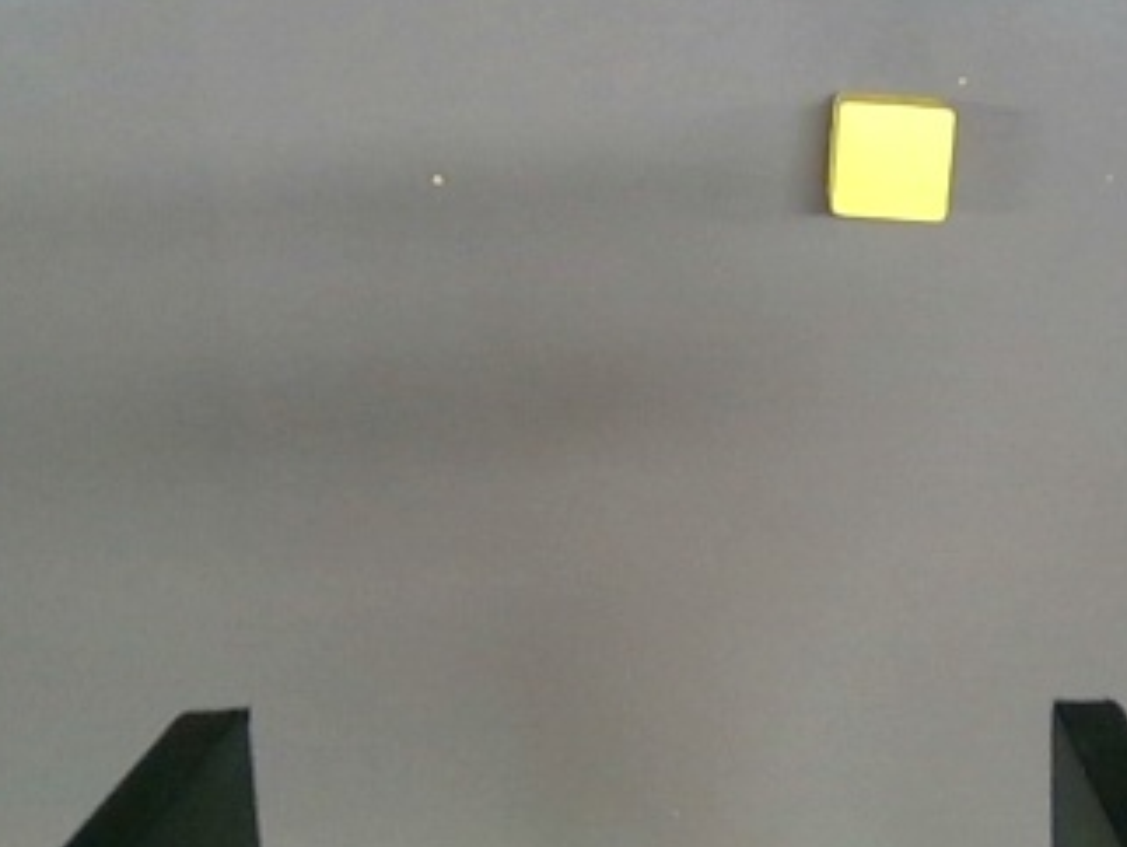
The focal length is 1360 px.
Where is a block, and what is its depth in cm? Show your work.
Position in the image: (890, 159)
Edge pixels: (828, 155), (957, 161)
Span in the image = √((957 − 828)² + (161 − 155)²) = 129 px
Real span ≈ 5.6 cm
Distance from the camera = focal length × real span / span in the image = 1360 × 5.6 / 129 = 59.0 cm
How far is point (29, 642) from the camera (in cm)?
69.1
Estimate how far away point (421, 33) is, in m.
0.621
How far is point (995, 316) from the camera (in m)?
0.639
